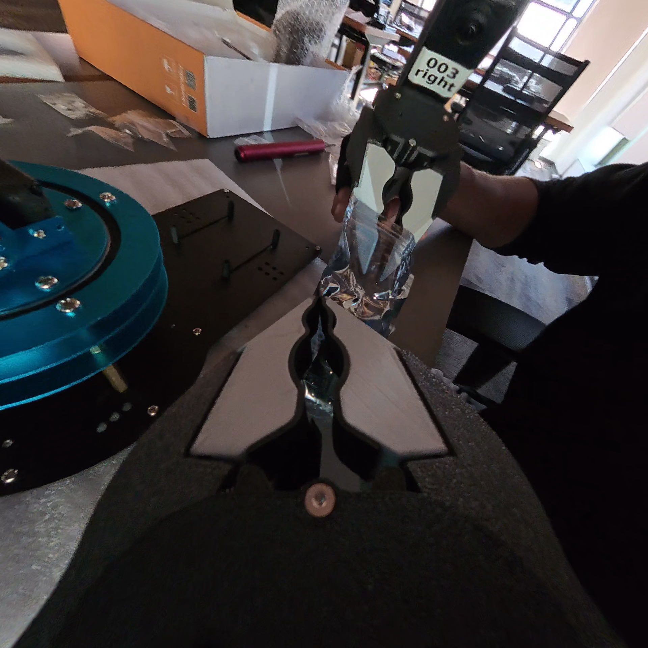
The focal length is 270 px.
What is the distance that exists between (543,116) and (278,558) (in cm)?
238.3

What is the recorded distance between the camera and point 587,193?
30.9 cm

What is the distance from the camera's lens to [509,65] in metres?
1.54

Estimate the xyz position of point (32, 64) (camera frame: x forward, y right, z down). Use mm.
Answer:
(337, -361, -321)

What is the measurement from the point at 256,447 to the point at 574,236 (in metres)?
0.42

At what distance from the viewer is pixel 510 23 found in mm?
154

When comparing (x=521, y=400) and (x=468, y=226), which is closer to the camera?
(x=521, y=400)

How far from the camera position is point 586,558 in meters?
0.17

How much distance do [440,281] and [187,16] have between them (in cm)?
66.1

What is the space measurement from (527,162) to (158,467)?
6063mm

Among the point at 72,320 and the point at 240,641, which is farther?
the point at 72,320

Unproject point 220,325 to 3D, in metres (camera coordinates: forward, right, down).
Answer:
(0.193, -0.073, 0.001)

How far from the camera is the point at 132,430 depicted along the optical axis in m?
0.14

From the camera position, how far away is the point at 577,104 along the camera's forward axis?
409.6 centimetres

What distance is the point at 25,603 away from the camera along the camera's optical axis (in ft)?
0.34

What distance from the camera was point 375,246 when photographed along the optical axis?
173mm
